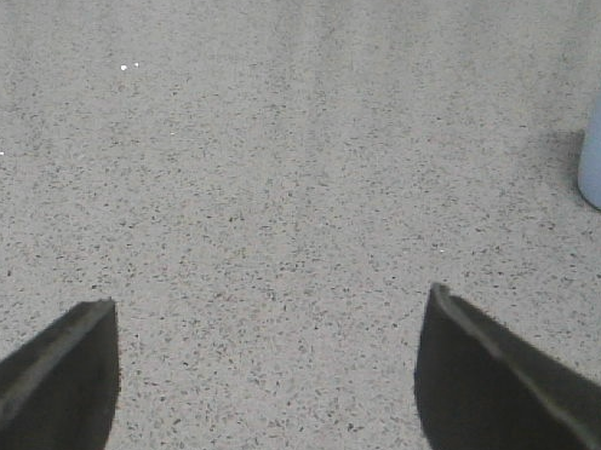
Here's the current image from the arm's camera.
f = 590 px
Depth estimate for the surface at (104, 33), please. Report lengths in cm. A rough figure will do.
Estimated at 53 centimeters.
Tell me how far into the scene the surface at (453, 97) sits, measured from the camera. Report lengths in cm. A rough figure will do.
It's 48 centimeters away.
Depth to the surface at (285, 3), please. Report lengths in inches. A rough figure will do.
About 23 inches from the camera.
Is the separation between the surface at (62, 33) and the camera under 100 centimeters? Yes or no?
yes
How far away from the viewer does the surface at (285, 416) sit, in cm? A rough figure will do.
Close to 28 centimeters.
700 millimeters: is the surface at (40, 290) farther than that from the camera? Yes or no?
no
